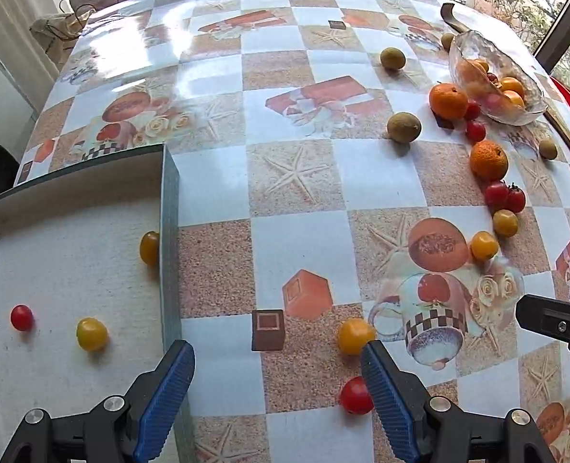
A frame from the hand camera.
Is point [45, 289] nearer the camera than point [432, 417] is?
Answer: no
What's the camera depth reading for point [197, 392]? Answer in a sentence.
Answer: The estimated depth of point [197, 392] from the camera is 0.157 metres.
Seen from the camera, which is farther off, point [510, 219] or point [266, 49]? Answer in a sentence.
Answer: Between point [510, 219] and point [266, 49], the more distant from the lens is point [266, 49].
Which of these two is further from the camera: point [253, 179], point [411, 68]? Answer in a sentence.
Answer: Looking at point [253, 179] and point [411, 68], the one further back is point [411, 68].
